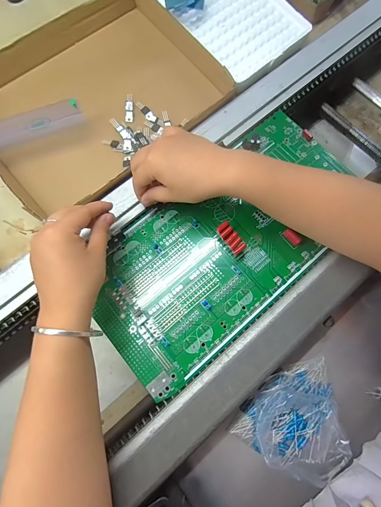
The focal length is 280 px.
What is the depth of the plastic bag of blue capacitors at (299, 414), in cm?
31.4
